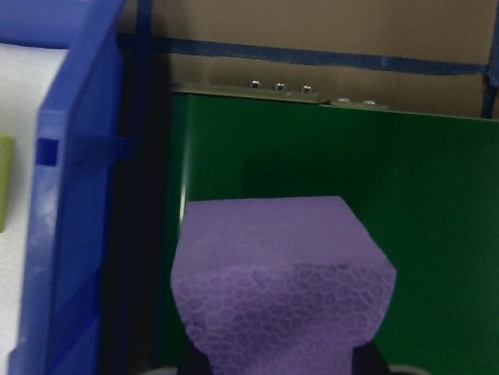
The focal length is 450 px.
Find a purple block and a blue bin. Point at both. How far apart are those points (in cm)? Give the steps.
Purple block: at (282, 282), depth ≈ 13.2 cm
Blue bin: at (73, 17), depth ≈ 24.6 cm
Offset in the image plane ≈ 15.9 cm
Depth offset = 24.6 − 13.2 = 11.4 cm
Distance = √(offset in the image plane² + depth offset²) = √(15.9² + 11.4²) = 19.6 cm
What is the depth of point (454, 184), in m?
0.23
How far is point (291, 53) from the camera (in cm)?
30.2
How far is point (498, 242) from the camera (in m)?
0.24
